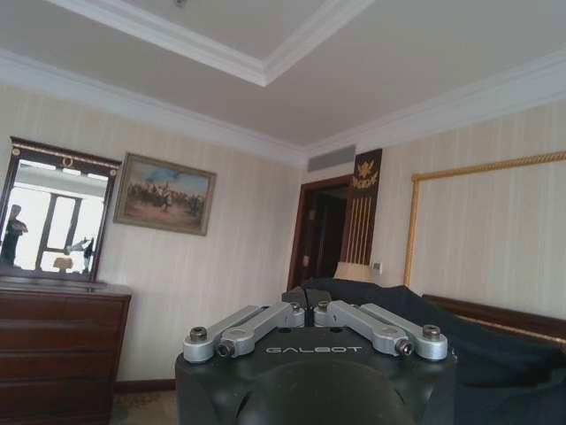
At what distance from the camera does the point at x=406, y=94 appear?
Looks like 236.9 cm.
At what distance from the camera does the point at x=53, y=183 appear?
Looks like 266.4 cm.
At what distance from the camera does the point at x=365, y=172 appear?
Looks like 290.6 cm.
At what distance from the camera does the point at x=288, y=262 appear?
Looks like 374.5 cm.
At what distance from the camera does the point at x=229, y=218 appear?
Looks like 342.8 cm.
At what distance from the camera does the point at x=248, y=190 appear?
Looks like 353.9 cm.
